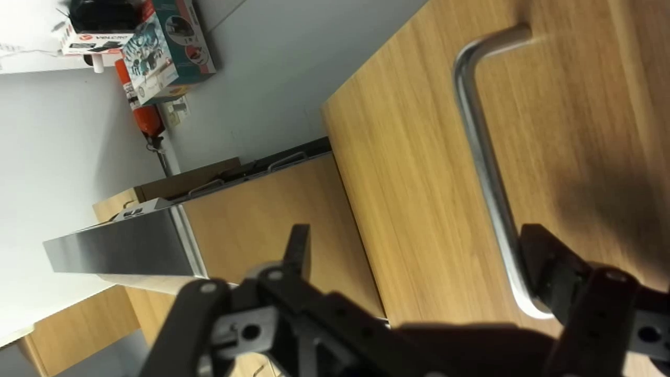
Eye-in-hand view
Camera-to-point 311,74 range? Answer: About 39.9 inches from the camera.
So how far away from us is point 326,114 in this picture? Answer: 21.0 inches.
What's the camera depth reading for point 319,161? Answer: 21.1 inches.
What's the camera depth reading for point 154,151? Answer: Point 154,151 sits about 63.1 inches away.
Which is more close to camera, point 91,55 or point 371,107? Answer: Point 371,107, it seems.
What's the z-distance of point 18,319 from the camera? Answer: About 50.3 inches from the camera.
